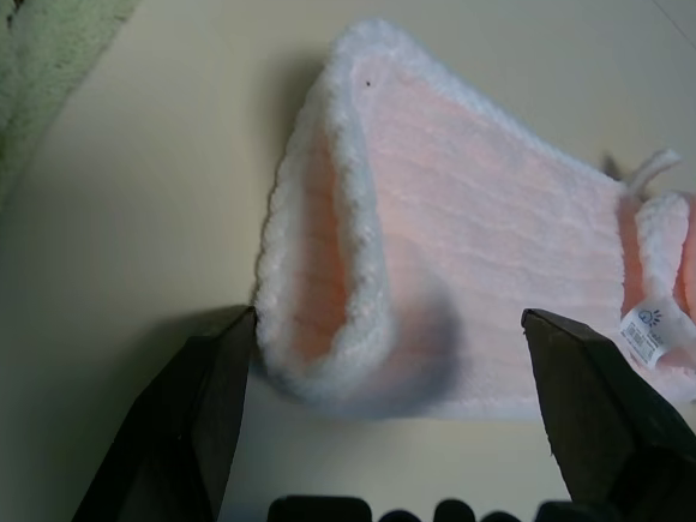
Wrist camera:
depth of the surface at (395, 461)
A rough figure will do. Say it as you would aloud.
One hundred seventy millimetres.
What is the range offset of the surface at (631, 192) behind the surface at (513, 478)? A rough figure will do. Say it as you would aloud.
Fifty-seven millimetres.
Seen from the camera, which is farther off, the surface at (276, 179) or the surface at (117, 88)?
The surface at (276, 179).
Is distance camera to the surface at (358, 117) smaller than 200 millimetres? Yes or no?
Yes.
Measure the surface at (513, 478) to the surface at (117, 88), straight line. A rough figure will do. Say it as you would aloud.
Two hundred eleven millimetres.
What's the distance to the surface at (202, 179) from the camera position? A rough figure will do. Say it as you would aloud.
One hundred thirty-seven millimetres.
